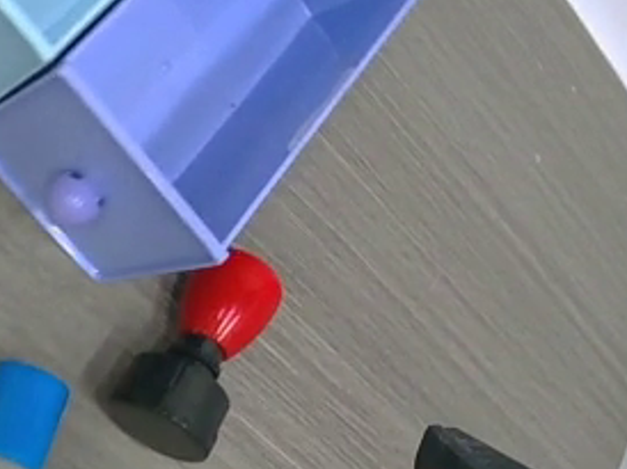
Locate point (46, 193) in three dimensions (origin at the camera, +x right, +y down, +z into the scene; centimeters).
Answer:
(-8.5, -1.3, 27.9)

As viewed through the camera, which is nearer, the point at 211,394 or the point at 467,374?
the point at 211,394

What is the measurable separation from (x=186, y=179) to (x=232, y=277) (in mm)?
44

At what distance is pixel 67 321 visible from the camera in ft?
1.025

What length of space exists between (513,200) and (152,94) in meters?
0.221

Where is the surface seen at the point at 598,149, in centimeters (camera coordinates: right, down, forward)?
(16.0, -4.6, 55.3)

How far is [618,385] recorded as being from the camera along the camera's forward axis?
0.534m

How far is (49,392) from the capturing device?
27.7cm

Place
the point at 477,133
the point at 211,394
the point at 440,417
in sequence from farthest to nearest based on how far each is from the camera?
the point at 477,133 → the point at 440,417 → the point at 211,394

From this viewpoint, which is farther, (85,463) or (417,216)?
(417,216)

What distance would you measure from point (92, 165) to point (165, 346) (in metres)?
0.095

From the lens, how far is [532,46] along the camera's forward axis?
1.721ft

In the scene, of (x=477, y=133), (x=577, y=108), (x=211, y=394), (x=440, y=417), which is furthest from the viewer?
(x=577, y=108)

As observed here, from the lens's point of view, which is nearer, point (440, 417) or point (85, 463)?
point (85, 463)

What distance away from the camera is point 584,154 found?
54.3cm

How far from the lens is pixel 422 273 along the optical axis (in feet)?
1.438

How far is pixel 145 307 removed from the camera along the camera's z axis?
1.099ft

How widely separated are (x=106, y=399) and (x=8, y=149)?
3.77 inches

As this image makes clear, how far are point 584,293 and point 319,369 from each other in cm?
20.1

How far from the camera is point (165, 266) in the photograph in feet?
0.949

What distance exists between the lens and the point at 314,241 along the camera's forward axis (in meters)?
0.397

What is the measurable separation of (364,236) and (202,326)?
119 mm

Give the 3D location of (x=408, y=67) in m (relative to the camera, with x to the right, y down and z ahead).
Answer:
(0.044, -0.079, 0.454)
